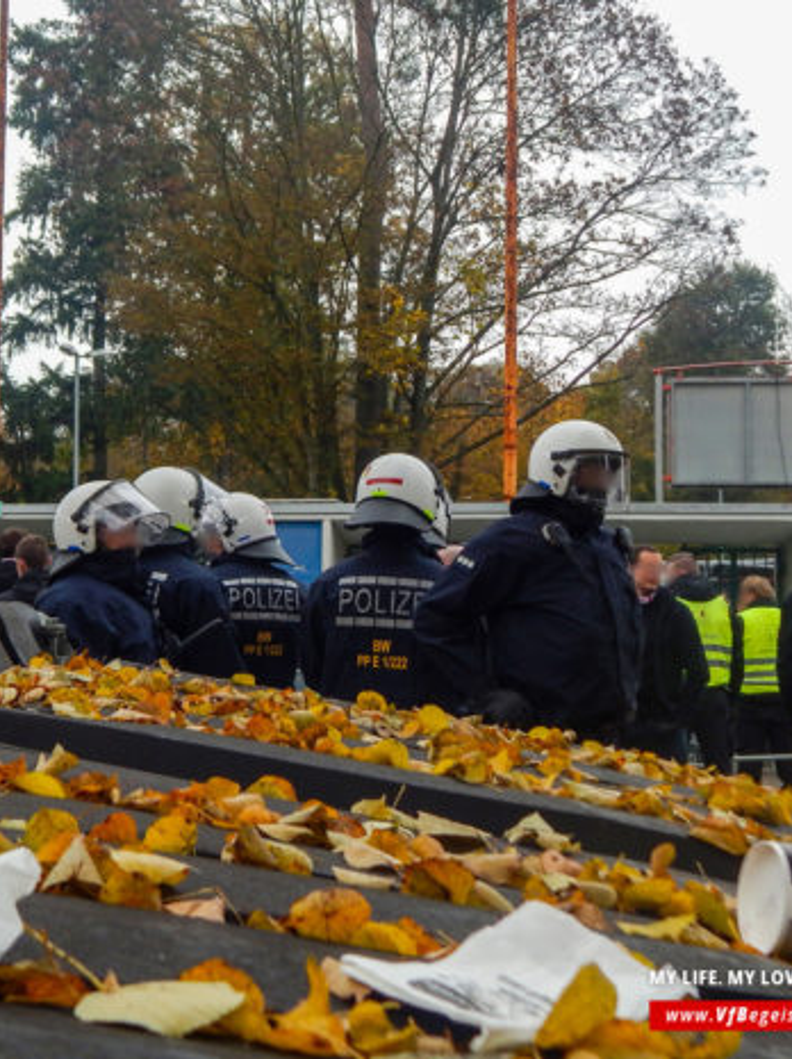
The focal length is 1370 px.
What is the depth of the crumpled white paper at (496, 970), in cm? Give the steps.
Endpoints: (339, 961), (694, 990)
Real size ~ 38.1 cm
Apparent size = sqrt((694 - 339)**2 + (990 - 961)**2) = 356 px
Distance = focal length * real size / apparent size = 1370 * 38.1 / 356 = 146.6 cm
